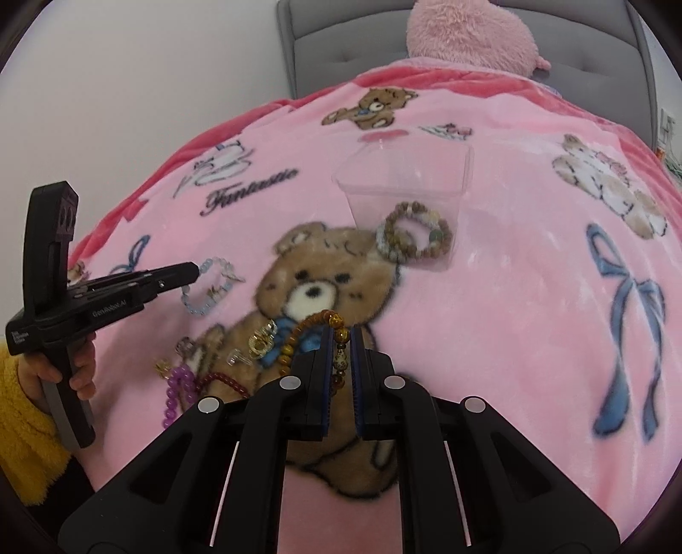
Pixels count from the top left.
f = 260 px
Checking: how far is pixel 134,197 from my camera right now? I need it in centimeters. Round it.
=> 55 centimeters
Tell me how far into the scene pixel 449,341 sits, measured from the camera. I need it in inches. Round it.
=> 6 inches
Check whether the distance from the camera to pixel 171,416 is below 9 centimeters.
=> No
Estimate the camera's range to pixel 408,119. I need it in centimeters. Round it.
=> 44 centimeters
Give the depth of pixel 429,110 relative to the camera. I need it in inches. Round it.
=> 17 inches
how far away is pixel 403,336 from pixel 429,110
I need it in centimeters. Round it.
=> 48 centimeters
